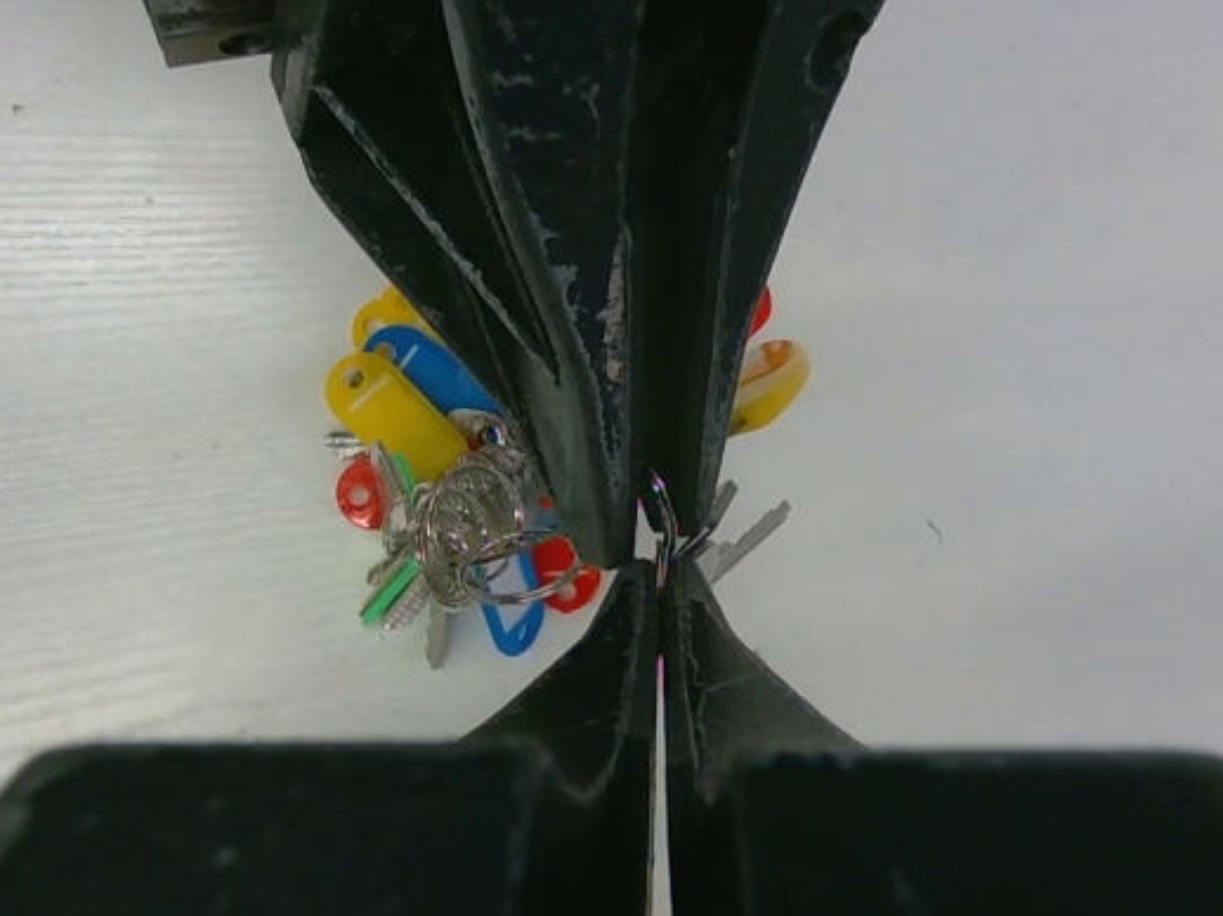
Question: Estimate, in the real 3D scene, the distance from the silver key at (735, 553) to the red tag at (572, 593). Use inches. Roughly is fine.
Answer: 2 in

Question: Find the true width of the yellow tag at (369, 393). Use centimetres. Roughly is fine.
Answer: 2 cm

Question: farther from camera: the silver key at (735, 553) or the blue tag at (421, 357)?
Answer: The silver key

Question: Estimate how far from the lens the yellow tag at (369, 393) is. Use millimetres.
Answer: 256 mm

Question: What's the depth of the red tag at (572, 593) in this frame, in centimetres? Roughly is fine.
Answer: 28 cm

